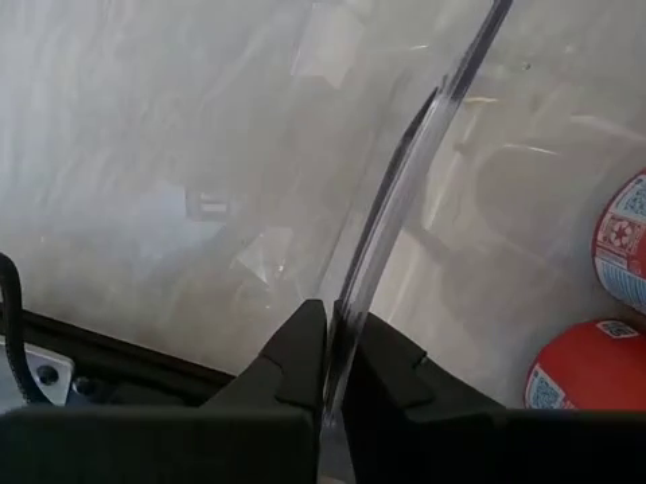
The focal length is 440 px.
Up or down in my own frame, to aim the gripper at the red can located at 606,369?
down

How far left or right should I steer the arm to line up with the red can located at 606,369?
right 0.109 m

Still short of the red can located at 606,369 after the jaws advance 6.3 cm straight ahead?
no

